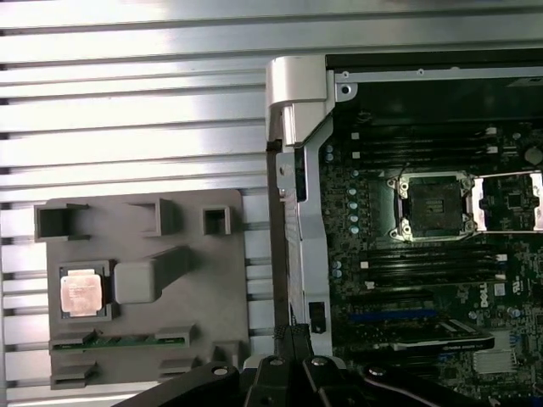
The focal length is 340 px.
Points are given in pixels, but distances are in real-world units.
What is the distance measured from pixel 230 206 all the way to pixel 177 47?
0.637 feet

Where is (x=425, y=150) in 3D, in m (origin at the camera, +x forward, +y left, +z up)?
(0.366, -0.170, 0.063)

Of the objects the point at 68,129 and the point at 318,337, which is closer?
the point at 318,337

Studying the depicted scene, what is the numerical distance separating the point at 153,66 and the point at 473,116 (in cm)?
35.7

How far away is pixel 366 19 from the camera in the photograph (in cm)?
38.8

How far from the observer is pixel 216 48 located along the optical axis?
38.5 centimetres

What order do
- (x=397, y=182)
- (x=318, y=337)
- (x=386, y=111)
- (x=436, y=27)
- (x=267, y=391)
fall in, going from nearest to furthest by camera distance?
(x=267, y=391) < (x=318, y=337) < (x=386, y=111) < (x=397, y=182) < (x=436, y=27)

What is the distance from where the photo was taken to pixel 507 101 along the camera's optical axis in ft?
0.958

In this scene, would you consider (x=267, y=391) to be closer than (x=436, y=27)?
Yes

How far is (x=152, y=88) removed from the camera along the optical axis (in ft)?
1.257

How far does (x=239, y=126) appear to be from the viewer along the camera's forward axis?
38.3 centimetres

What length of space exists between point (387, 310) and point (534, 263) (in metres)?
0.173

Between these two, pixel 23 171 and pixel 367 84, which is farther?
pixel 23 171

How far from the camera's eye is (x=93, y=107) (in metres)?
0.381

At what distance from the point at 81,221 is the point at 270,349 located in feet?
0.835

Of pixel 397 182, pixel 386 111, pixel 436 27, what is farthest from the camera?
pixel 436 27

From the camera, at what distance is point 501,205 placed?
0.369m

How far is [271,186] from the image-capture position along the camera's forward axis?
365 mm

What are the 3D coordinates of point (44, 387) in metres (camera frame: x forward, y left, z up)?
(0.371, 0.252, -0.201)

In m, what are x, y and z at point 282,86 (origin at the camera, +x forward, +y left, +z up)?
(0.217, -0.008, 0.079)

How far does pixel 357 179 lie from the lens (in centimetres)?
36.5

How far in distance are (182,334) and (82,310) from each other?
0.112 meters

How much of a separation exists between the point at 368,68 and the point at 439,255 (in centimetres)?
23.8
